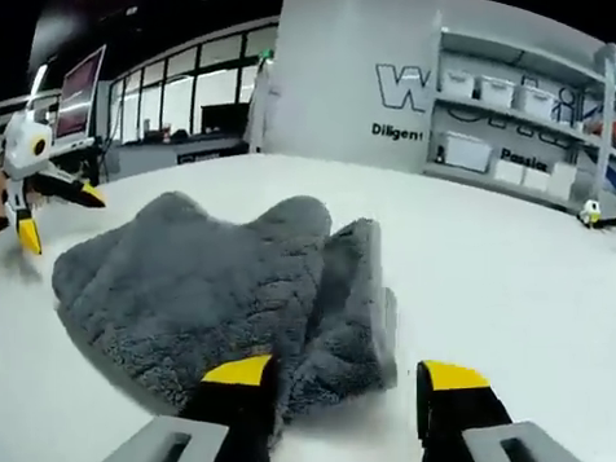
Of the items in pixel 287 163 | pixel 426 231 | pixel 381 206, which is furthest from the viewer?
pixel 287 163

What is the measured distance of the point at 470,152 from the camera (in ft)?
6.145

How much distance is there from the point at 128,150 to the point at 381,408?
118.93 inches

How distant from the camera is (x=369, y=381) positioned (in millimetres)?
105

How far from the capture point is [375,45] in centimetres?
222.0

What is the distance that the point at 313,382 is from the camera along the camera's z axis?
0.352 feet

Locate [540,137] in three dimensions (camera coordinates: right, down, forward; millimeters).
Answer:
(2156, -919, 1778)

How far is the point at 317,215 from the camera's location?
20.5cm

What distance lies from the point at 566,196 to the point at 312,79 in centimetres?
265.9

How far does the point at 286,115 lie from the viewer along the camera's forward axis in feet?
8.938

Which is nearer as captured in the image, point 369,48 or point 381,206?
point 381,206

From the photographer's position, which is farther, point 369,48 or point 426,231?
point 369,48

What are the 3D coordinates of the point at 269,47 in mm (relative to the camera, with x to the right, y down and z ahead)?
(-614, -2577, 3202)

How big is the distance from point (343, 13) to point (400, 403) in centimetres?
313.4

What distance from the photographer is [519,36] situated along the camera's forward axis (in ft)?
5.077

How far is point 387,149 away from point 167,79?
4398 millimetres

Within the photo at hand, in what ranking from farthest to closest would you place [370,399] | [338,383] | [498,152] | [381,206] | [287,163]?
[498,152] > [287,163] > [381,206] > [370,399] > [338,383]

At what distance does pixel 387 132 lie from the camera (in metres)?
2.494

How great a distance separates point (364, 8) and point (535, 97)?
1.879 metres

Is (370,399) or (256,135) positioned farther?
(256,135)

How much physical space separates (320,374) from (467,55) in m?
2.856

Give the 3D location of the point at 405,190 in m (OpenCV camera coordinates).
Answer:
(0.245, -0.103, 0.655)

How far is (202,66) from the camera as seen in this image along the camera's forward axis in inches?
147.64
